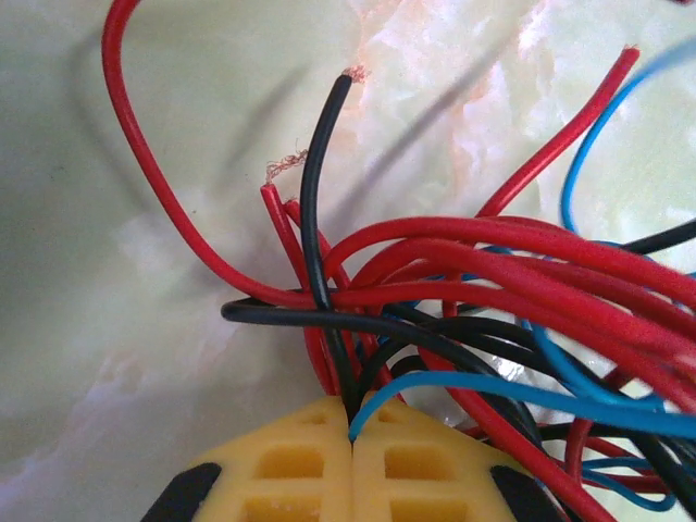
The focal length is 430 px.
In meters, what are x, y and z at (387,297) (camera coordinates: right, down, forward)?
(0.007, 0.006, 0.075)

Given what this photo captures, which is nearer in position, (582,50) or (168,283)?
(168,283)

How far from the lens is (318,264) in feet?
0.271

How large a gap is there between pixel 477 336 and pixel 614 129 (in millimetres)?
92

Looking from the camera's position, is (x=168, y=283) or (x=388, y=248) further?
(x=168, y=283)

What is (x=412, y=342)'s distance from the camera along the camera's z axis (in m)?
0.076

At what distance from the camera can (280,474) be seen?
0.071m

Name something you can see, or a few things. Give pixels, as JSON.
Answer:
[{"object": "blue strand", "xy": [522, 397]}]

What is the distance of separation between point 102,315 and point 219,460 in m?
0.052

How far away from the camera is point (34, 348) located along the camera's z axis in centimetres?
9.4

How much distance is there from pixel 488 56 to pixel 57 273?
12.8cm

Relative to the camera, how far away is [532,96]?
12.6 cm

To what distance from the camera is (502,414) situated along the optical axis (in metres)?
0.076

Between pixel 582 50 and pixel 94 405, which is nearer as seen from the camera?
pixel 94 405

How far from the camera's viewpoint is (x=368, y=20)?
0.392 ft

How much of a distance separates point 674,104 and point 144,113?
15.8 cm

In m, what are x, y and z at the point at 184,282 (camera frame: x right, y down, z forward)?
(-0.039, 0.005, 0.102)

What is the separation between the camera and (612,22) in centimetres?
13.4
